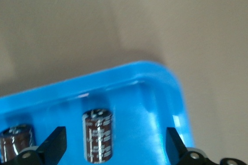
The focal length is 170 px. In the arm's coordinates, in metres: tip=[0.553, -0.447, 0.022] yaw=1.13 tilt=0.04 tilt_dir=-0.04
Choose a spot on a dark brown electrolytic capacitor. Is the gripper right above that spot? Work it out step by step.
Dark brown electrolytic capacitor: pixel (97, 136)
Where the gripper would land: (117, 126)
Gap right in the image: about -0.017 m
Gap up in the image: about 0.004 m
Image right, in the arm's axes = (cos(yaw), sin(yaw)) = (cos(1.13), sin(1.13)) = (0.427, 0.904)
Image up, in the arm's axes = (-sin(yaw), cos(yaw)) = (-0.904, 0.427)
Move = gap right * image right + gap up * image up = -0.017 * (0.427, 0.904) + 0.004 * (-0.904, 0.427) = (-0.011, -0.014) m
Goal = tip + move = (0.553, -0.447) + (-0.011, -0.014) = (0.542, -0.461) m
Distance to move = sqrt((-0.011)^2 + (-0.014)^2) = 0.018 m
Lined up (within 0.02 m)? 0.018 < 0.02, so yes
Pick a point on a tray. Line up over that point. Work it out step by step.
Tray: pixel (130, 71)
Where the gripper would land: (117, 126)
Gap right in the image: about 0.015 m
Gap up in the image: about 0.065 m
Image right, in the arm's axes = (cos(yaw), sin(yaw)) = (cos(1.13), sin(1.13)) = (0.427, 0.904)
Image up, in the arm's axes = (-sin(yaw), cos(yaw)) = (-0.904, 0.427)
Move = gap right * image right + gap up * image up = 0.015 * (0.427, 0.904) + 0.065 * (-0.904, 0.427) = (-0.052, 0.041) m
Goal = tip + move = (0.553, -0.447) + (-0.052, 0.041) = (0.501, -0.406) m
Distance to move = sqrt((-0.052)^2 + 0.041^2) = 0.066 m
Already lined up (within 0.02 m)? 0.066 >= 0.02, so no
